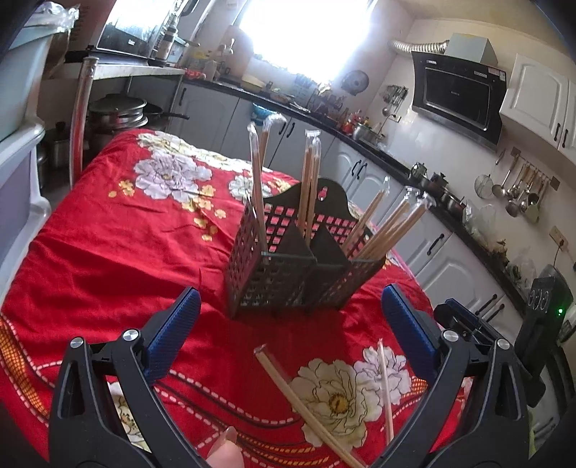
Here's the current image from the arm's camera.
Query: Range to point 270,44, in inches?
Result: about 60 inches
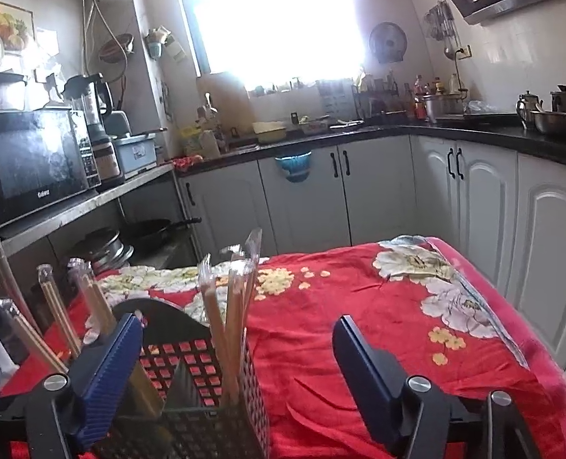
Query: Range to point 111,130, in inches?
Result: about 48 inches
